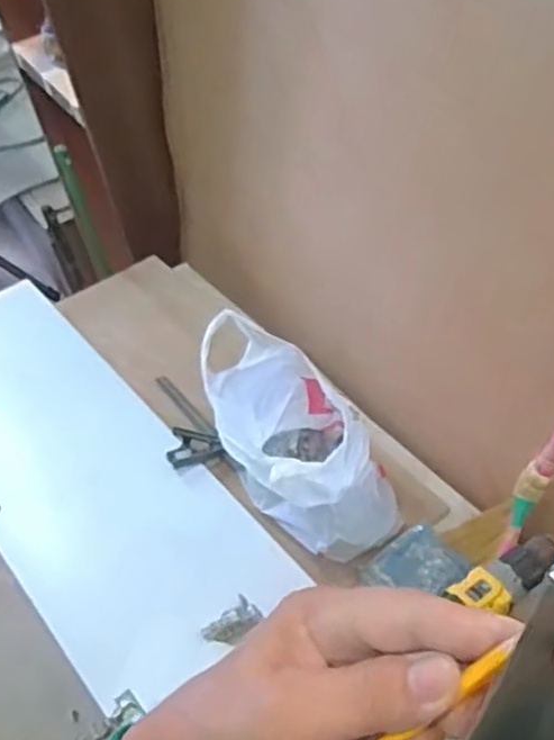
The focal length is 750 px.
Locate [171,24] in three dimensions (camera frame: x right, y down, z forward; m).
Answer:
(-0.197, -0.657, 1.677)

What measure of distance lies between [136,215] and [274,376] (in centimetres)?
78.3

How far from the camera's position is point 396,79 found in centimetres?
115.1

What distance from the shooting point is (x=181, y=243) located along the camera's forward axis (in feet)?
6.361

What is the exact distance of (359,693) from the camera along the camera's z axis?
9.78 inches

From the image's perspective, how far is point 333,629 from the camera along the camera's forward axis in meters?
0.273

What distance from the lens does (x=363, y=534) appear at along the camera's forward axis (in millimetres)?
1105

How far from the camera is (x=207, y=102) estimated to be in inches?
66.48

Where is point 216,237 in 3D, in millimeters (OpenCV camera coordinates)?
(-130, -281, 1843)

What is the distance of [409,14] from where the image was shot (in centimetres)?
105.1

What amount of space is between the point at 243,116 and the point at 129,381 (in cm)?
56.8

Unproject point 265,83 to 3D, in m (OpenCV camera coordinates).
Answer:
(-0.010, -0.497, 1.500)

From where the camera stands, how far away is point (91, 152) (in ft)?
5.852

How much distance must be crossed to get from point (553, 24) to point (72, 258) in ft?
4.892

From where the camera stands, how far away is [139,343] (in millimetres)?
1665

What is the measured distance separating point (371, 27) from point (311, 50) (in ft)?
0.631
